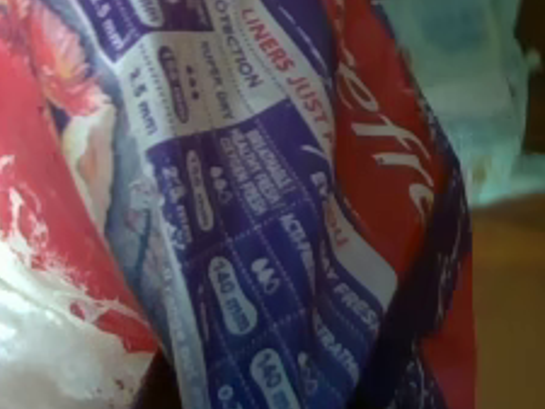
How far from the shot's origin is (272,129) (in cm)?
7.7

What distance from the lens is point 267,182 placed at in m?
0.075

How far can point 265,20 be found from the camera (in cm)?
8.1

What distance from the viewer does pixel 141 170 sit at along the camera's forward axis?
7.3 cm

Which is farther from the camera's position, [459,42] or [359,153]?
[459,42]

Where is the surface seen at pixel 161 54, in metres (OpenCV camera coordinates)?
(-0.011, -0.014, 0.073)

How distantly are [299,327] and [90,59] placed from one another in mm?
32

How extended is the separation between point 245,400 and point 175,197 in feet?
0.061

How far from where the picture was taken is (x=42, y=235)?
87 mm

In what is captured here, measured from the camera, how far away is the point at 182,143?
0.073m

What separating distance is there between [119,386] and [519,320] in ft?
0.675

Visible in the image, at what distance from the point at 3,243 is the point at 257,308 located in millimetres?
35

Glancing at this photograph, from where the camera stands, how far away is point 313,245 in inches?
2.98

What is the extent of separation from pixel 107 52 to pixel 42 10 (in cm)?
1.0

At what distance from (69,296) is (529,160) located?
0.203 m

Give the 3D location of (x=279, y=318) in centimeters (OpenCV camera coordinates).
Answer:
(0.1, 1.0, 7.2)

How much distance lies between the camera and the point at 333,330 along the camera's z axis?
3.05 inches

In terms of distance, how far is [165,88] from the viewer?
73mm

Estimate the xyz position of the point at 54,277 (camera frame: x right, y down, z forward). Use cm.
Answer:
(-2.5, 0.8, 8.9)
